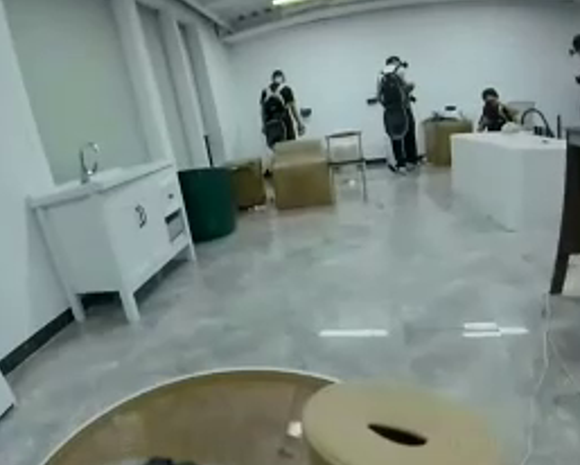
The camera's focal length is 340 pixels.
<question>What distance is there between the spot at pixel 438,95 and the spot at pixel 172,161 in feet?</question>
<answer>15.8</answer>
<question>Can you tell how far the spot at pixel 450,75 is from the camera in feet?</question>
<answer>17.8</answer>
<question>Which is more close to camera, the spot at pixel 172,161 or the spot at pixel 441,290?</question>
<answer>spot at pixel 441,290</answer>
<question>How much distance separates the camera from the spot at pixel 111,16 in feet?</question>
<answer>9.3</answer>
